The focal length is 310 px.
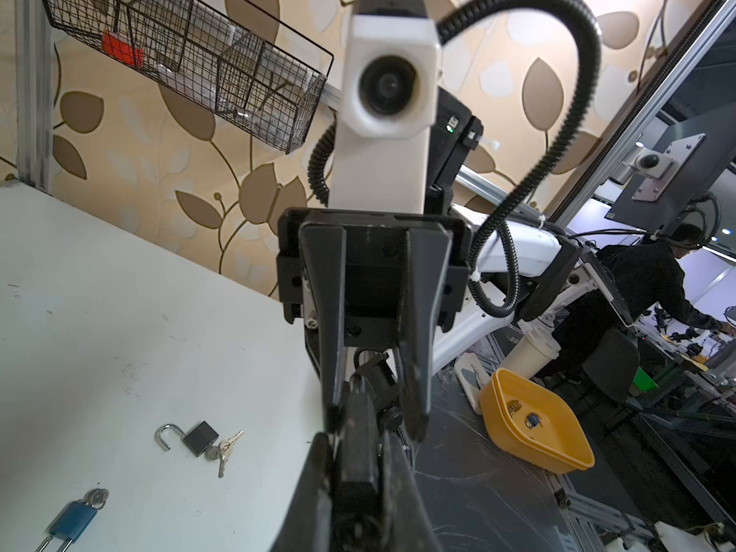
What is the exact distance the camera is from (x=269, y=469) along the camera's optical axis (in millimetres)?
415

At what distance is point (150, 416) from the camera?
0.391 meters

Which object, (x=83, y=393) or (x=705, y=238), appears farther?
(x=705, y=238)

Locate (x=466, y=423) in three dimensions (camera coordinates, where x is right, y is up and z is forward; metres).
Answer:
(0.215, -0.302, 0.687)

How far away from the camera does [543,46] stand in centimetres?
55.5

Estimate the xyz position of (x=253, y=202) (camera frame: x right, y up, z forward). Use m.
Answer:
(-0.256, 0.152, 0.683)

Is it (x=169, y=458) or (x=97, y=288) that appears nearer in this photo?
(x=169, y=458)

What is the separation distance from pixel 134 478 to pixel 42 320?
0.843 ft

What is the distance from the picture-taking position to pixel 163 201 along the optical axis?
682 mm

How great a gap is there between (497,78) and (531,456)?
0.704m

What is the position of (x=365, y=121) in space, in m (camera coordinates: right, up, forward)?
(-0.001, 0.054, 0.115)

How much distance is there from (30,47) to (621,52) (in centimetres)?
104.4

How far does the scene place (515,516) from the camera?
0.555 meters

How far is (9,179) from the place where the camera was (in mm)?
604

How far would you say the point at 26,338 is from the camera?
0.389 metres

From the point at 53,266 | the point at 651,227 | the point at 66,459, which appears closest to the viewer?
the point at 66,459

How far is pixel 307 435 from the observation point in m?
0.480

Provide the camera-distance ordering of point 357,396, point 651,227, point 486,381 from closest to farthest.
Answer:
point 357,396 < point 651,227 < point 486,381

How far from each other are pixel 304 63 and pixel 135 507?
63.7cm

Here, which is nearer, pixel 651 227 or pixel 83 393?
pixel 83 393

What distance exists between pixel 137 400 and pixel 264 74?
524 mm

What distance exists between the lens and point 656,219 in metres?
0.558

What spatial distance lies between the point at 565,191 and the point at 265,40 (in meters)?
0.633
